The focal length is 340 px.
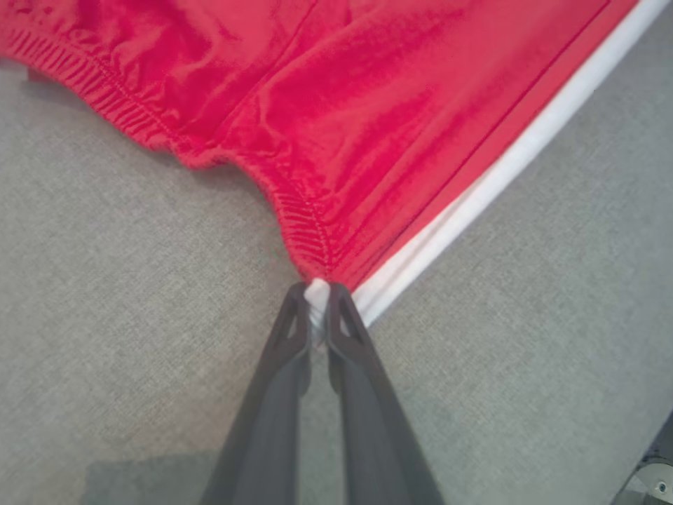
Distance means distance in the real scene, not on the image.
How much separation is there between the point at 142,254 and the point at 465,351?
13.3cm

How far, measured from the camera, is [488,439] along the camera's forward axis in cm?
13.3

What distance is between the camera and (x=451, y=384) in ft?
0.44

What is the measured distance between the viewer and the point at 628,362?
0.15m

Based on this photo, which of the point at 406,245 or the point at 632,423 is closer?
the point at 406,245

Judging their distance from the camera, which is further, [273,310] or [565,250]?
[565,250]

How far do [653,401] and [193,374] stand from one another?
0.647 ft

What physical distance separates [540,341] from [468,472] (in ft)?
0.20

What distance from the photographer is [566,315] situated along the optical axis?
0.15 m

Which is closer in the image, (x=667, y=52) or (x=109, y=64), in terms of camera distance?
(x=109, y=64)

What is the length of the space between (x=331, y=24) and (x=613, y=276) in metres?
0.17

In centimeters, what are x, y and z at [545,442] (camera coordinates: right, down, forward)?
(8.6, 7.8, 13.8)

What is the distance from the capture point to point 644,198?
0.17 m

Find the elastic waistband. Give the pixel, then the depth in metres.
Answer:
(317, 298), 0.098 metres

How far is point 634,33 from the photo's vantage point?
0.496 ft

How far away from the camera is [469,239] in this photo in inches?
5.77

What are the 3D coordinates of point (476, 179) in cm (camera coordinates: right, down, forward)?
(5.1, -2.7, 12.9)

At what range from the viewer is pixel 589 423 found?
144 mm
